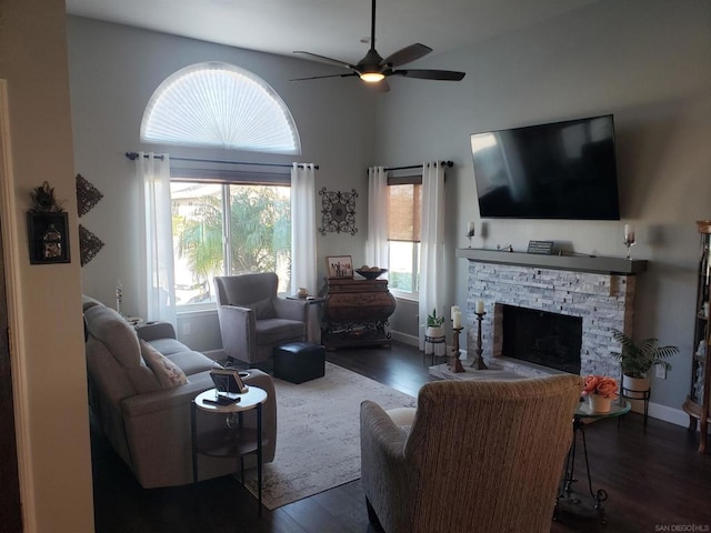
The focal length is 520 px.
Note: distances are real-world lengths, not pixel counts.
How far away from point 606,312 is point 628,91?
1.82 meters

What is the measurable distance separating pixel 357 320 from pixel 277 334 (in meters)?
1.19

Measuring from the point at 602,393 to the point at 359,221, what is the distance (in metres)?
4.65

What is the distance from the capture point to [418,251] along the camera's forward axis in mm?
6520

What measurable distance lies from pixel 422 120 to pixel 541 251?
7.50 ft

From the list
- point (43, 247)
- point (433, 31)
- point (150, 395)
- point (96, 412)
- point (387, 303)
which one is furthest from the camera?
point (387, 303)

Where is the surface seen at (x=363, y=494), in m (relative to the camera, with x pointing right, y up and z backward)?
(0.05, -1.32, -3.04)

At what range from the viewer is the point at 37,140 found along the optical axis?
226 cm

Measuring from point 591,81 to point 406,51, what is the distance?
208cm

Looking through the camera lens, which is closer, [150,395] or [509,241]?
[150,395]

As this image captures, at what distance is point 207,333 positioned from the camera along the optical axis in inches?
229

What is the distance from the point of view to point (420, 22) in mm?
4941

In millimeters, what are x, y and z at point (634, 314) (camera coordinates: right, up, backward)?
(2310, -400, -4336)

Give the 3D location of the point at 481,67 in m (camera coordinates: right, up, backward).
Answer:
(1.32, 2.09, -5.51)

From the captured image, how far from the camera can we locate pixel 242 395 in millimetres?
2990

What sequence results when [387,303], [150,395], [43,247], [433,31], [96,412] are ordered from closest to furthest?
[43,247]
[150,395]
[96,412]
[433,31]
[387,303]

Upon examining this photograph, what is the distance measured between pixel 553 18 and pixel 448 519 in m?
4.46

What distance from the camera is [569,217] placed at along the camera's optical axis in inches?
184

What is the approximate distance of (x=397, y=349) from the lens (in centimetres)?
632

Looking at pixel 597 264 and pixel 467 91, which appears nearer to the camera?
pixel 597 264

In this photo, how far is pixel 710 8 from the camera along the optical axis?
148 inches

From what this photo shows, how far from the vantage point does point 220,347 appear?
5906mm

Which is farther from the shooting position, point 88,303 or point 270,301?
point 270,301
